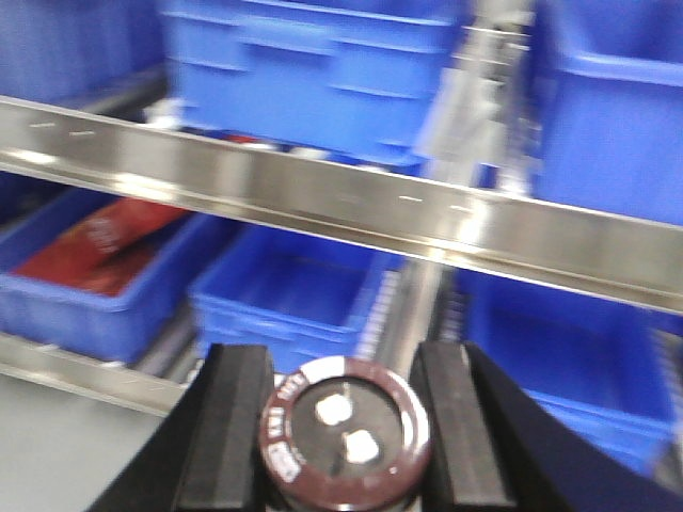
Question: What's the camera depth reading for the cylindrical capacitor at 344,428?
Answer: 9.6 centimetres

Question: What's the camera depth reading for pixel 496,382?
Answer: 9.9 centimetres

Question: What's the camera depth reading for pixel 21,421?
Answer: 125.3 centimetres

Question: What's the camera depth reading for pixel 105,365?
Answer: 104.8 centimetres

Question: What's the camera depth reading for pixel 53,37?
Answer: 65.1 centimetres

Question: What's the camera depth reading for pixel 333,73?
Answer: 59.4 centimetres

